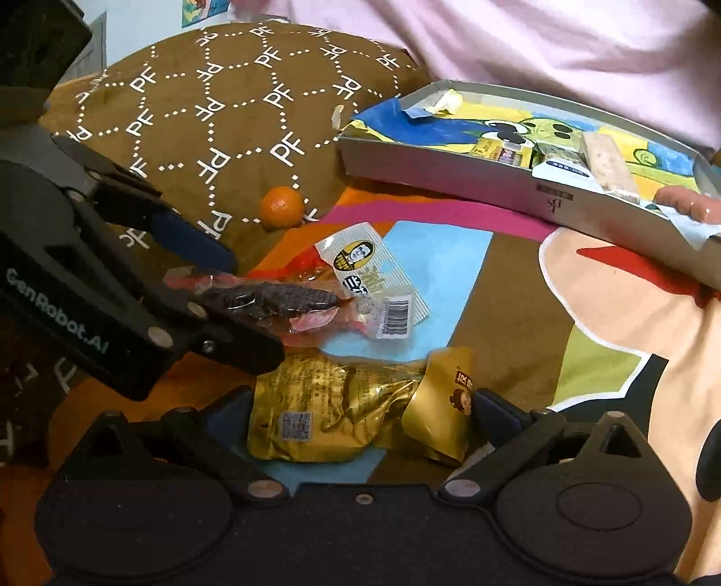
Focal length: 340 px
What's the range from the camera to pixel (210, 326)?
About 10.2 cm

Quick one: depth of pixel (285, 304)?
About 16.5 cm

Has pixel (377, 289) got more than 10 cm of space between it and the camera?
Yes

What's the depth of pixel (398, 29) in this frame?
About 34.9 cm

